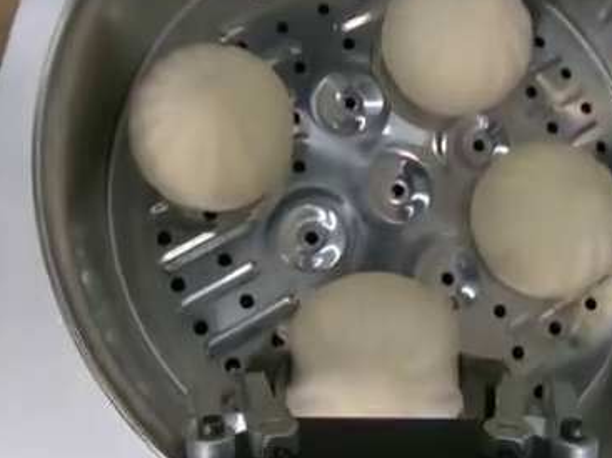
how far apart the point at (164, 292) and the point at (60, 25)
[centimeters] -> 11.8 centimeters
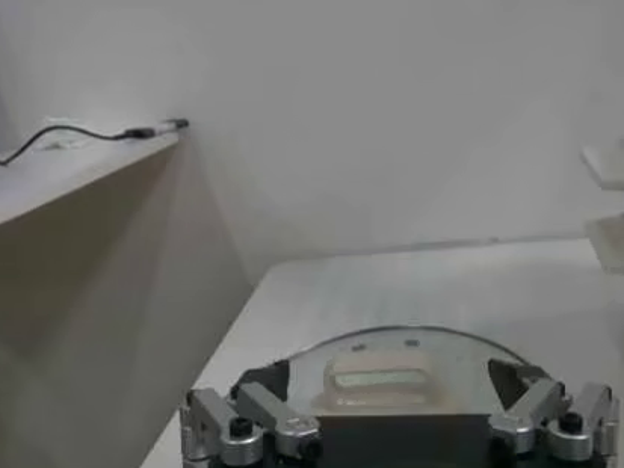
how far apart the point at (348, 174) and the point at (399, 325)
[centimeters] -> 24.6 centimeters
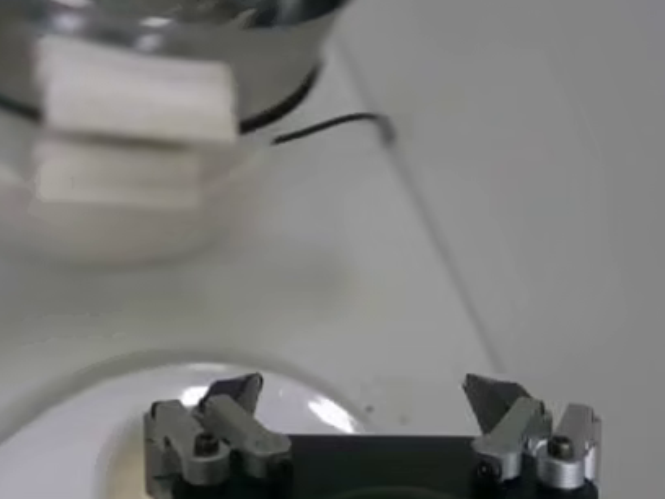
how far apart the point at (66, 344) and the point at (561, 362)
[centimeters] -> 38.9 centimeters
